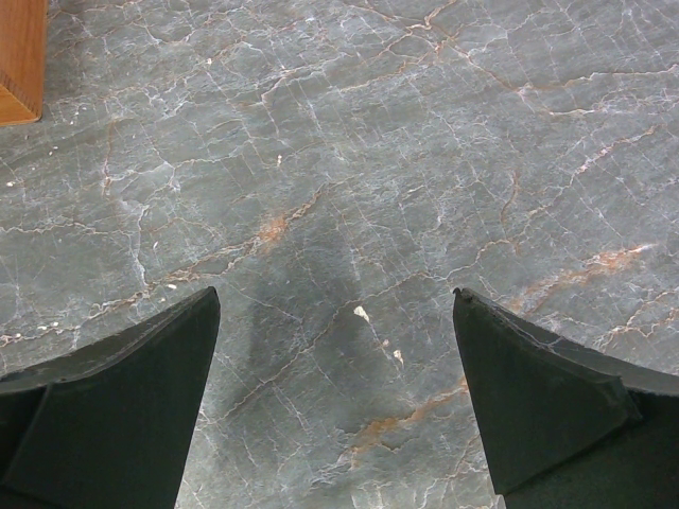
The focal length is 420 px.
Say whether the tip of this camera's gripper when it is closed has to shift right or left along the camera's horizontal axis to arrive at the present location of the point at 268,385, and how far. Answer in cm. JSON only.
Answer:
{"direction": "left", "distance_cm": 2.8}

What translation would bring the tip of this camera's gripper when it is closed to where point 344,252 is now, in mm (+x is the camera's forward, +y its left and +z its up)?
(42, -4, 18)

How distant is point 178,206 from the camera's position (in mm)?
195

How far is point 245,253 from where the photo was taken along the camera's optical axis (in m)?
0.189

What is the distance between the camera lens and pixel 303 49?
0.742 feet

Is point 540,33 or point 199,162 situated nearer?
point 199,162

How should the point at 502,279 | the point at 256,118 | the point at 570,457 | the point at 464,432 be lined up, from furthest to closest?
the point at 256,118, the point at 502,279, the point at 464,432, the point at 570,457

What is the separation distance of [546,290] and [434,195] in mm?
68

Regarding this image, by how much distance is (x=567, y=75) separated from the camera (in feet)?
0.752

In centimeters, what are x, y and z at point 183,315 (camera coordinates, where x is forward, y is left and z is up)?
(11.7, 4.4, -1.7)

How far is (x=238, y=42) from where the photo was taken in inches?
8.88

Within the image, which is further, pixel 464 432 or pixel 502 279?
pixel 502 279

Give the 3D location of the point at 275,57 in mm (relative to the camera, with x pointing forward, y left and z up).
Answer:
(223, 35, 108)

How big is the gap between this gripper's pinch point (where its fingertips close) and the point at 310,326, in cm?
3.6

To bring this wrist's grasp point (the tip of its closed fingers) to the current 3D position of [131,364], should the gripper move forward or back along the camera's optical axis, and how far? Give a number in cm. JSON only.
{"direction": "back", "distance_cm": 6.4}

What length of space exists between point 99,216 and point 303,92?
0.118 metres

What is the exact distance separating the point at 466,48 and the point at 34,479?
10.07 inches

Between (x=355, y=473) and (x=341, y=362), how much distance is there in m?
0.044

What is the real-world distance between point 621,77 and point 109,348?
0.280 meters

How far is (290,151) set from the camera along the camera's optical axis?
206mm

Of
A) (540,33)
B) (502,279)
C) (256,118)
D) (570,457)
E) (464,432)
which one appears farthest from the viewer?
(540,33)

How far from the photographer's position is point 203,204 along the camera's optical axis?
0.642ft

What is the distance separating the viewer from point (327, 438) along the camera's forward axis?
0.167 metres

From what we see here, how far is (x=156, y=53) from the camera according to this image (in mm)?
221

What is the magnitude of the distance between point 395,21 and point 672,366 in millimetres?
223

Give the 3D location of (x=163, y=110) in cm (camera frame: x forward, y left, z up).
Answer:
(21.0, 9.0, 7.4)
